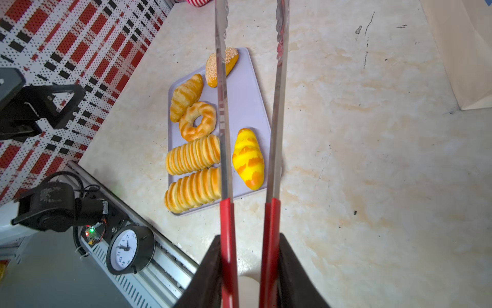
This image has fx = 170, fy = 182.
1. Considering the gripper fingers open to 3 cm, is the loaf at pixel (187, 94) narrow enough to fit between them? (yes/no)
no
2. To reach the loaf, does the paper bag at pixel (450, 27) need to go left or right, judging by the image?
left
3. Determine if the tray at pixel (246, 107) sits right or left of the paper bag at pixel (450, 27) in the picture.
left
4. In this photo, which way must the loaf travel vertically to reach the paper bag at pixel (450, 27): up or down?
up
